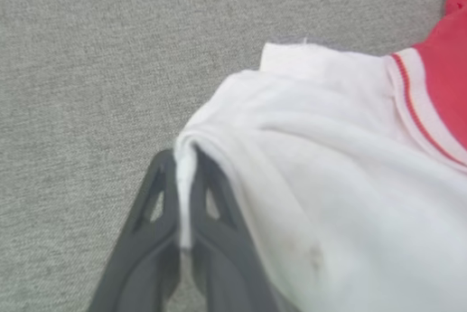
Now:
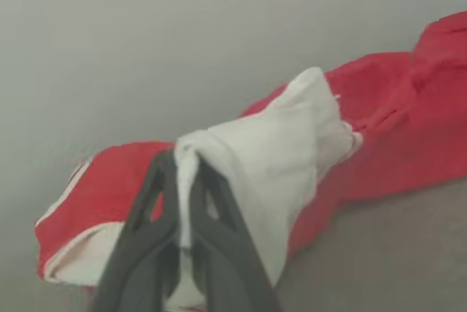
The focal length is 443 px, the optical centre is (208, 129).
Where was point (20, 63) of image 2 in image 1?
out of view
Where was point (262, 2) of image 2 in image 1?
out of view
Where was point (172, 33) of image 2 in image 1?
out of view
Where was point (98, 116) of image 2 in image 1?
out of view
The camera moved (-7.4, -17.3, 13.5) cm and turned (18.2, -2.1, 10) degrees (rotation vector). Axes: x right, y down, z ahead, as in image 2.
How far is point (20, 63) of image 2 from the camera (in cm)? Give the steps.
Match in image 1: out of view, so can't triangulate
Depth by eye ≈ 37.7 cm
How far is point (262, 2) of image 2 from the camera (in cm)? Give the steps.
Match in image 1: out of view, so can't triangulate
Depth by eye ≈ 42.0 cm
